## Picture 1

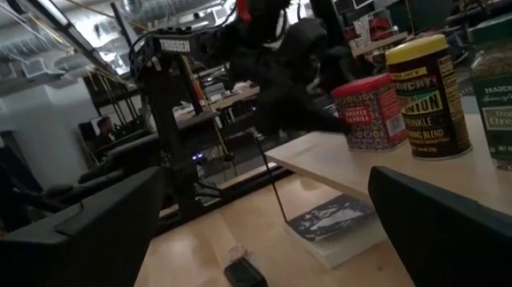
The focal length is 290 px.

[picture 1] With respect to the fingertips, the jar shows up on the right side of the frame.
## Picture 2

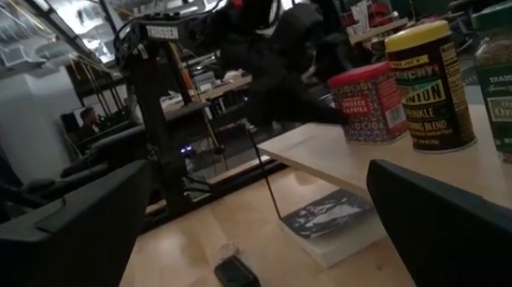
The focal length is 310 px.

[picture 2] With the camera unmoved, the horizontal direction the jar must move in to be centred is left.
